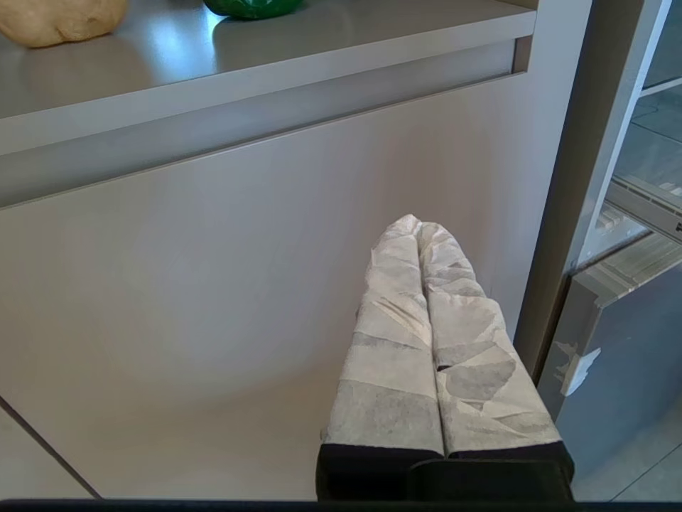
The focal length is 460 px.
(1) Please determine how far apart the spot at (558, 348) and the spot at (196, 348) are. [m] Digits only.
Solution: 0.50
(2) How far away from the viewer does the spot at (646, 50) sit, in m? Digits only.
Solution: 0.40
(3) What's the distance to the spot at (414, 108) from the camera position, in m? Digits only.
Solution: 0.35
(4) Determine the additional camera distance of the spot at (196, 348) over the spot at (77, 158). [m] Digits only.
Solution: 0.11
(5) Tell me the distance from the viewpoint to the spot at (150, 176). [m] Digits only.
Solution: 0.29
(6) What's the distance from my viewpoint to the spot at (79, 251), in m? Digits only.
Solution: 0.30
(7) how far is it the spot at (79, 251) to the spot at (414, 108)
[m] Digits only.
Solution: 0.25
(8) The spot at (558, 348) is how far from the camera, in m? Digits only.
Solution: 0.63
